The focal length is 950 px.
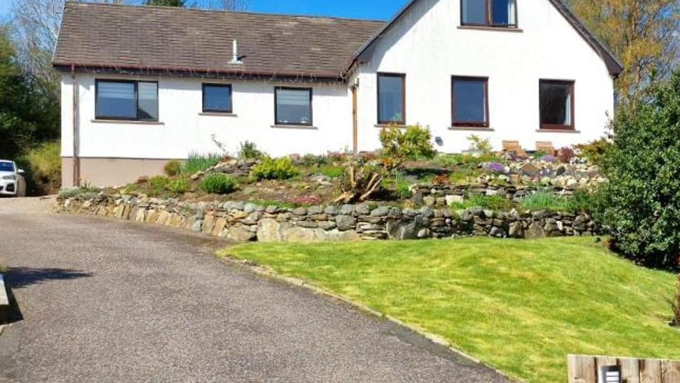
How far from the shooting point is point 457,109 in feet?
101

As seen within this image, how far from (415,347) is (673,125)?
9674 millimetres

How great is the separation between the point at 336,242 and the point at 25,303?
753 cm

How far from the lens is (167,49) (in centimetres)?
3162

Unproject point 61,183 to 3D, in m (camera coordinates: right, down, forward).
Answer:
(-10.05, -0.22, 35.94)

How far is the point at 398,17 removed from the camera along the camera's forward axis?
3028 cm

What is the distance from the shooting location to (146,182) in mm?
27161

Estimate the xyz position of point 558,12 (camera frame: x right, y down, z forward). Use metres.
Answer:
(7.27, -5.94, 31.43)

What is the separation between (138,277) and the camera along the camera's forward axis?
15.8m

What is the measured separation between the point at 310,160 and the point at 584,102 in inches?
401

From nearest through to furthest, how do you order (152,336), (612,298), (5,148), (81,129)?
(152,336), (612,298), (81,129), (5,148)

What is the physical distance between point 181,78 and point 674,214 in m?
17.4

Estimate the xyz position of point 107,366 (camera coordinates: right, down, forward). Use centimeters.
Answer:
(-255, 195, 1067)

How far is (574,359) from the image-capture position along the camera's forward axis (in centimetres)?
981

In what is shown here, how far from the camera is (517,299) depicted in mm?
14627

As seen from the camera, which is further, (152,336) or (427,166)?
(427,166)

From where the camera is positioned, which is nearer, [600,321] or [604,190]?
[600,321]

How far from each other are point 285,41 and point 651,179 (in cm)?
1756

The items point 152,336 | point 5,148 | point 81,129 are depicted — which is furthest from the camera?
point 5,148

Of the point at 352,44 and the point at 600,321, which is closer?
the point at 600,321

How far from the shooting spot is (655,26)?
166 ft

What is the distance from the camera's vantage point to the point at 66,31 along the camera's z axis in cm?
3168

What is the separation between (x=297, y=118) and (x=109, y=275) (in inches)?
630
